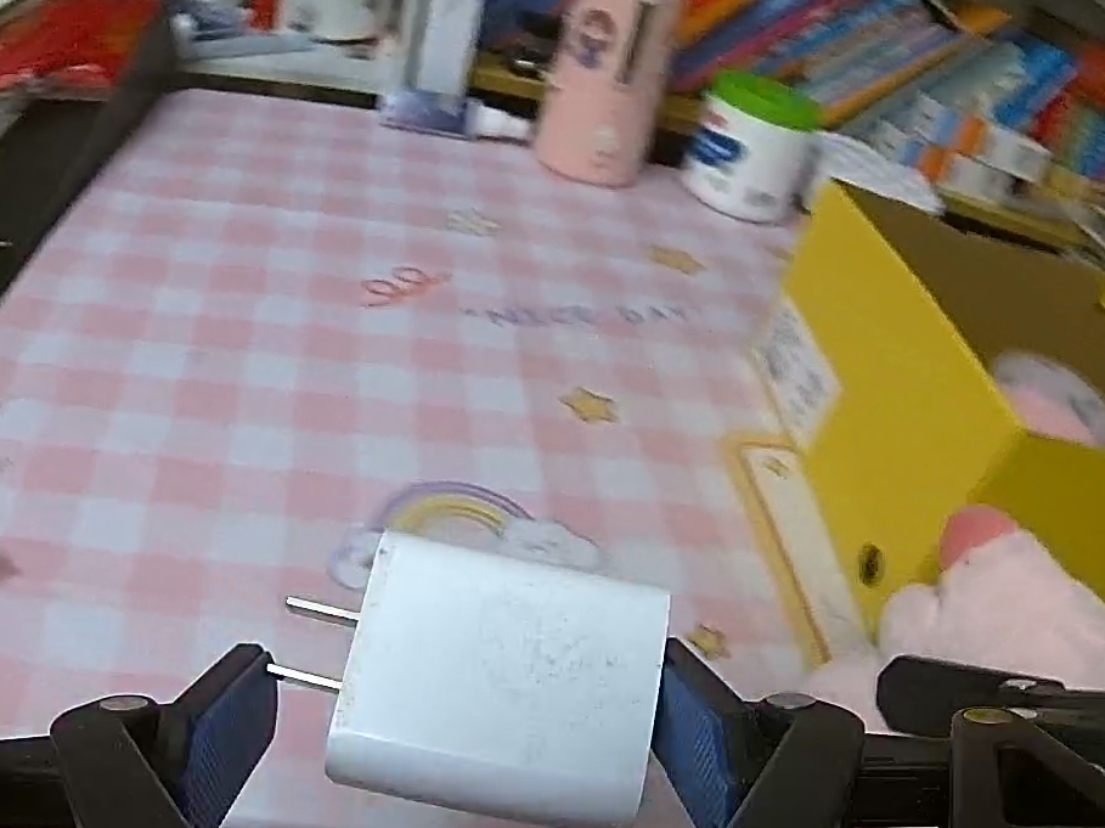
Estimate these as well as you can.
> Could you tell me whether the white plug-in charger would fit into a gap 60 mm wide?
Yes.
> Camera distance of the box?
I'd estimate 332 mm.
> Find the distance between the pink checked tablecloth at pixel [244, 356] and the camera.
Looks like 410 mm.
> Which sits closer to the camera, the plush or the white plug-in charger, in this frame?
That's the white plug-in charger.
